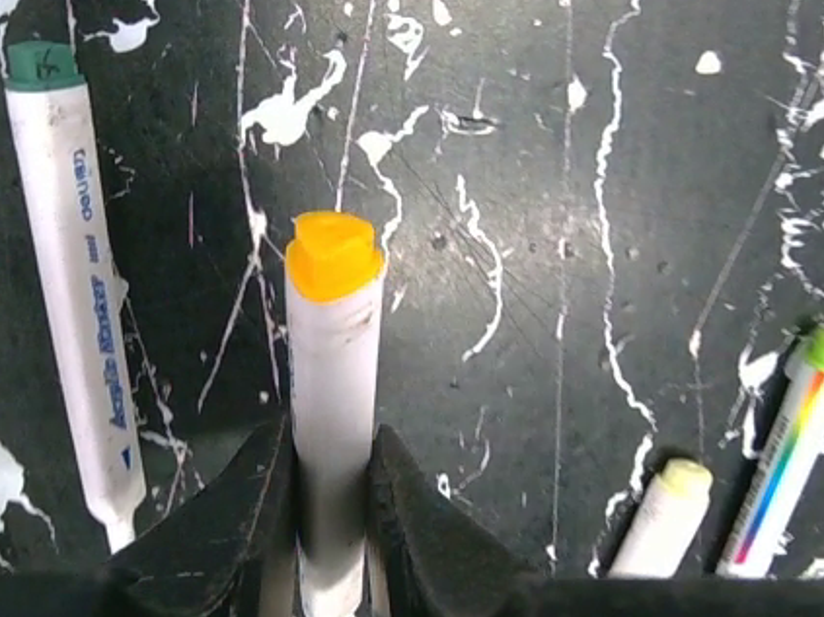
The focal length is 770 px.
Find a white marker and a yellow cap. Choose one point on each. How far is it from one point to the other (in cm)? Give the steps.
White marker: at (47, 90), depth: about 12.2 cm
Yellow cap: at (332, 252), depth: about 10.6 cm
Difference across the image: about 5.4 cm
Depth difference = 12.2 - 10.6 = 1.6 cm
Total distance = sqrt(difference across the image^2 + depth difference^2) = sqrt(5.4^2 + 1.6^2) = 5.6 cm
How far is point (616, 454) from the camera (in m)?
0.18
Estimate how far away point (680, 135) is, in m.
0.15
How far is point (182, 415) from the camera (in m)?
0.16
